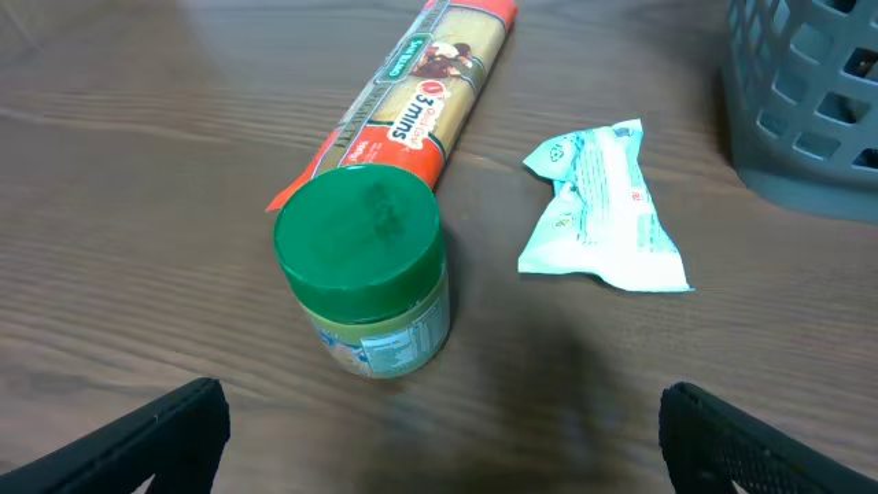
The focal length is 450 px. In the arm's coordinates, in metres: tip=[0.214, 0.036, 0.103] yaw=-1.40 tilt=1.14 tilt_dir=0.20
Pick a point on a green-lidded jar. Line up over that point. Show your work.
Green-lidded jar: pixel (358, 228)
Where the gripper would land: below the image
Offset right in the image ≈ -0.033 m
Offset up in the image ≈ 0.080 m
Image right, in the arm's axes = (cos(yaw), sin(yaw)) = (cos(-1.40), sin(-1.40)) = (0.170, -0.985)
Image up, in the arm's axes = (-sin(yaw), cos(yaw)) = (0.985, 0.170)
Move = offset right × image right + offset up × image up = -0.033 × (0.170, -0.985) + 0.080 × (0.985, 0.170) = (0.073, 0.046) m
Goal = tip + move = (0.214, 0.036) + (0.073, 0.046) = (0.287, 0.082) m
Distance to move = √(0.073² + 0.046²) = 0.086 m
Lined up to begin with (within 0.02 m)? 0.086 ≥ 0.02, so no
